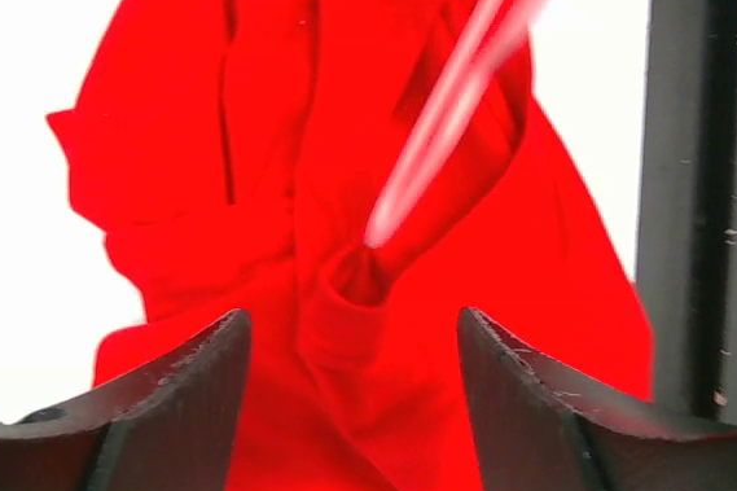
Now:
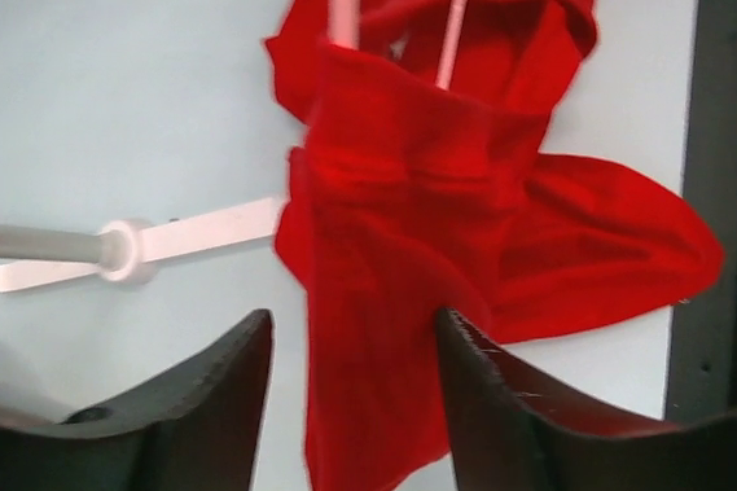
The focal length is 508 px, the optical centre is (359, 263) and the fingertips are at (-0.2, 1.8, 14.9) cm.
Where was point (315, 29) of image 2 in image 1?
[145, 93]
